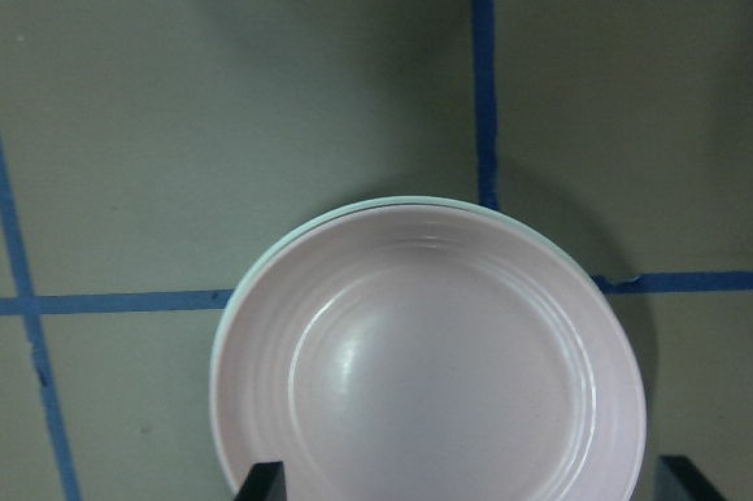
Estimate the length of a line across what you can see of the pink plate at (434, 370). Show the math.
True size ≈ 20.6 cm
Opposite edges: (212, 381), (640, 381)
Size in the image = 640 - 212 = 428 px
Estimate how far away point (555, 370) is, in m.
0.32
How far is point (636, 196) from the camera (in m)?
0.30
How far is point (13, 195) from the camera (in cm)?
32.1
